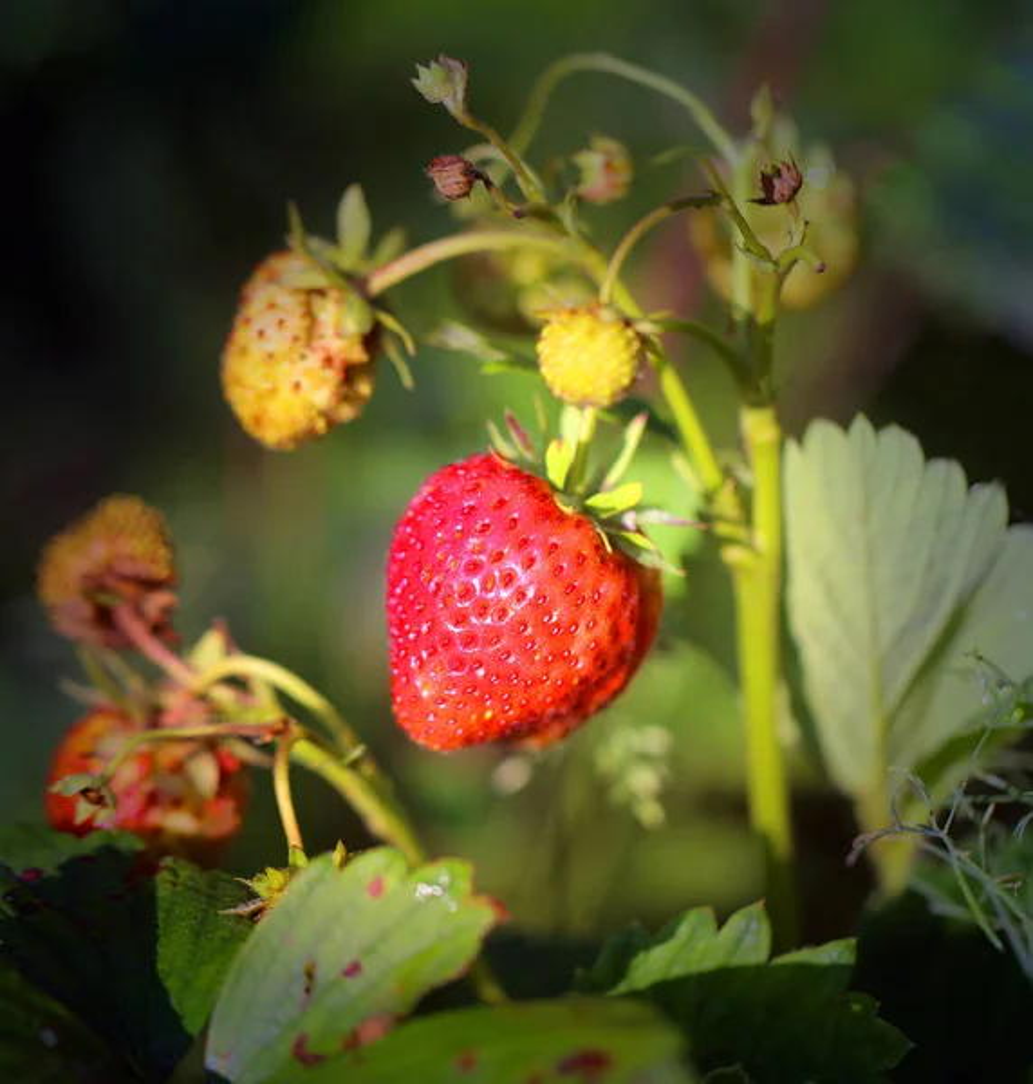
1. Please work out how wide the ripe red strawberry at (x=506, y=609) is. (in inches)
1.1 in
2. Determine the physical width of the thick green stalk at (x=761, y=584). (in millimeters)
4 mm
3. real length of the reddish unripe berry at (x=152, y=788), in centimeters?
2.0 cm
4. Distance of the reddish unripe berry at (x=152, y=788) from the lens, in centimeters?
19.7 cm
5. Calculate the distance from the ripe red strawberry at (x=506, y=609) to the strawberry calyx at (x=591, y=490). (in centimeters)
1.8 cm
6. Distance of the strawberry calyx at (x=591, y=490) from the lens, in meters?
0.201 m
